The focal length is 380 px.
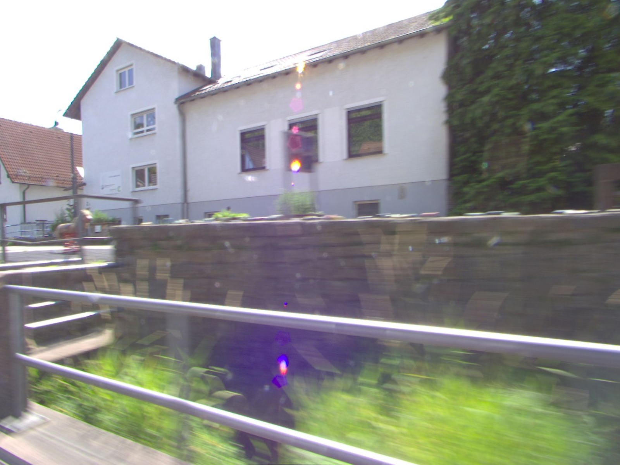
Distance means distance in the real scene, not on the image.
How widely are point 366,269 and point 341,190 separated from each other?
10503 millimetres

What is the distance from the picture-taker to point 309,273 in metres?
4.06

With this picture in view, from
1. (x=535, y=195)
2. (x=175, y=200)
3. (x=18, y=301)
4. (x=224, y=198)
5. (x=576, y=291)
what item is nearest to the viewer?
(x=18, y=301)

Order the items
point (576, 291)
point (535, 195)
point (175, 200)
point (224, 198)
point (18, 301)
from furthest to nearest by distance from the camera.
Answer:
point (175, 200), point (224, 198), point (535, 195), point (576, 291), point (18, 301)

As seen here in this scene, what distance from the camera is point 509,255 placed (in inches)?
157

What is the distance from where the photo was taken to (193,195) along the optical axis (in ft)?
59.0

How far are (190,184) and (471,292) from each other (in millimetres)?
16197

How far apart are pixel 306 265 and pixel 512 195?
29.9 feet

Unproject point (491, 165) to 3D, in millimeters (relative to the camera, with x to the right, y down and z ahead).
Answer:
(5334, -1885, 11635)

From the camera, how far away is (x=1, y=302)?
2.75 metres

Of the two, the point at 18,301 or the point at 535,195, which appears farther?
the point at 535,195

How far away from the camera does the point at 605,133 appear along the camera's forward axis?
10086 mm

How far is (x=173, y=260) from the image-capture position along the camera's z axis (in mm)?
4201

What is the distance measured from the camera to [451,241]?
398 cm

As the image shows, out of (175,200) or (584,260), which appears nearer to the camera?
(584,260)

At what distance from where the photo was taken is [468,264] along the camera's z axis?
3975 millimetres

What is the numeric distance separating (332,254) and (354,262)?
0.79 feet

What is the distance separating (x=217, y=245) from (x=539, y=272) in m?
3.34

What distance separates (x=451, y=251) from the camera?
3.98m

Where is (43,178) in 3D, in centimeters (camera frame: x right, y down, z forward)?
(-1852, -362, 2541)

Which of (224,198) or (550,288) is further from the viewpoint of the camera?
(224,198)

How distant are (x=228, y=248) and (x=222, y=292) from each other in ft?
1.55

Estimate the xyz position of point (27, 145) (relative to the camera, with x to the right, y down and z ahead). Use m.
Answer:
(-20.83, -6.16, 26.85)
